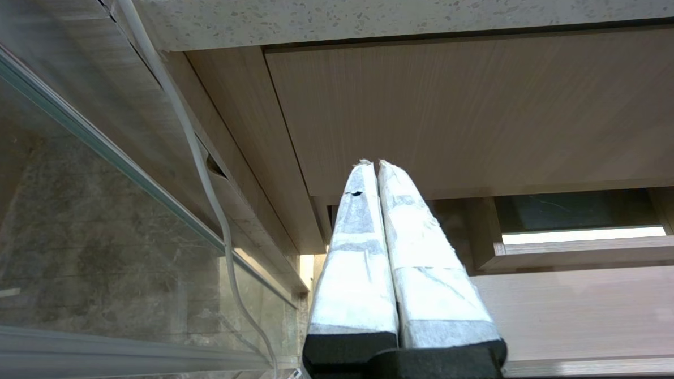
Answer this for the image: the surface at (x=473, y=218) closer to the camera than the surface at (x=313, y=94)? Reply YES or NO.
NO
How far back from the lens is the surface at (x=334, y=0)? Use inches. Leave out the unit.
8.3
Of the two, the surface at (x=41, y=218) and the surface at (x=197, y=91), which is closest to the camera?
surface at (x=41, y=218)
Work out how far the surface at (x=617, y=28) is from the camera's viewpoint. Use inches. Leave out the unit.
10.2
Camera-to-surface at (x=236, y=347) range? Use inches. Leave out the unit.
17.8
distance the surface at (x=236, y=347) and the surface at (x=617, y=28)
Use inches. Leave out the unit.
19.4
